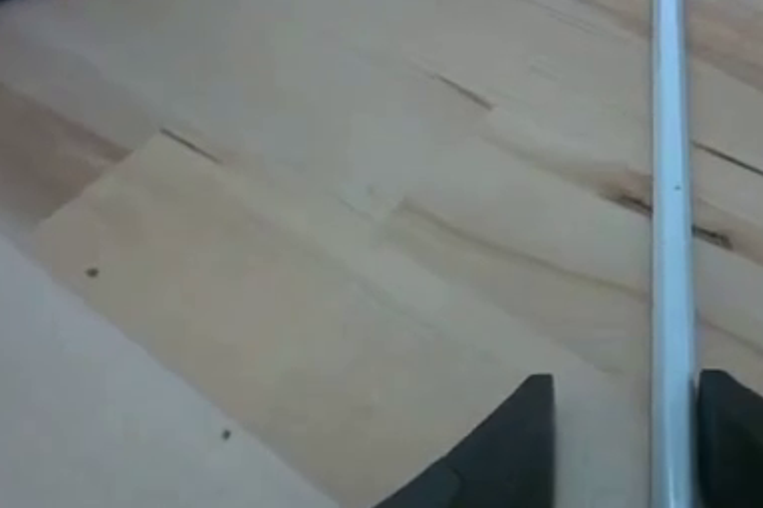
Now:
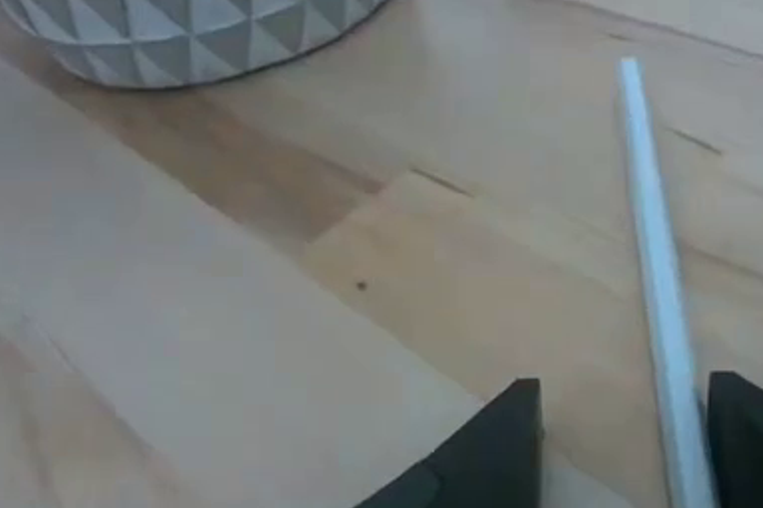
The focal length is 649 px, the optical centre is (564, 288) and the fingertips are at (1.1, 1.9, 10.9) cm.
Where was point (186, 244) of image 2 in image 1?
out of view
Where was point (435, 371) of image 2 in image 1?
[167, 373]
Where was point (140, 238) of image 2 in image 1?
out of view
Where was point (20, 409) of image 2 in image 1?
out of view
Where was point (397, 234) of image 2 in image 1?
[138, 209]
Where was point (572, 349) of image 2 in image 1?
[310, 343]
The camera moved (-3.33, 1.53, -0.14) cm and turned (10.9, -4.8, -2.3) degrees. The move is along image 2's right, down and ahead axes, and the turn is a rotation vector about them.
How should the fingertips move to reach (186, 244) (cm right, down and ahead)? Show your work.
Match in image 1: out of view, so can't triangulate
Depth ≈ 11.8 cm
Right of the camera = (x − centre x) × depth ÷ focal length = (186 − 564) × 11.8 ÷ 649 = -6.9 cm
Down from the camera = (y − centre y) × depth ÷ focal length = (244 − 288) × 11.8 ÷ 649 = -0.8 cm
From the fingertips = (right, down, depth) − fingertips = (-6.9, -0.8, 11.8) − (1.1, 1.9, 10.9) = (-8.0, -2.7, 0.9) cm
Between the fingers? no
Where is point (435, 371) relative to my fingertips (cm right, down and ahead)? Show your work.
Match in image 1: (167, 373)
Lens distortion: small
Without the rotation = (167, 373) rotated by (-10.9, 4.8, 2.3) degrees = (219, 481)
Disparity in x = 219 − 435 = -216 px
Pixels from centre = 219 − 564 = -345 px
Depth = (focal length × move right − pixels from centre × move ahead) ÷ disparity = (649 × (-3.33) − (-345) × (-0.14)) ÷ (-216) = (-2161.17 − 48.3) ÷ (-216) = -2209.47 ÷ (-216) = 10.2 cm
Right of the camera = (x − centre x) × depth ÷ focal length = (435 − 564) × 10.2 ÷ 649 = -2.0 cm
Down from the camera = (y − centre y) × depth ÷ focal length = (371 − 288) × 10.2 ÷ 649 = 1.3 cm
From the fingertips = (right, down, depth) − fingertips = (-2.0, 1.3, 10.2) − (1.1, 1.9, 10.9) = (-3.1, -0.6, -0.7) cm
Between the fingers? maybe
